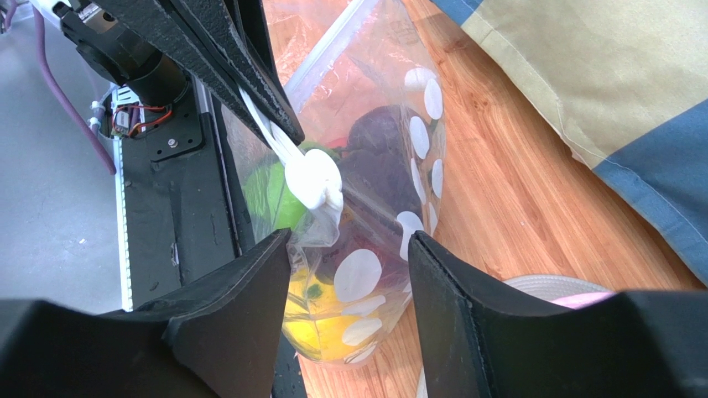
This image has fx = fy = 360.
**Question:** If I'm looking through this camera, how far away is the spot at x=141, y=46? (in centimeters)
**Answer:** 36.8 cm

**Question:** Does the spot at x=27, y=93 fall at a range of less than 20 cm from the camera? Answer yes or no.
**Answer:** no

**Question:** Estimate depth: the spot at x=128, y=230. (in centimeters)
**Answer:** 40.5 cm

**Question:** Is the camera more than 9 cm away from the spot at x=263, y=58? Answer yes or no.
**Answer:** yes

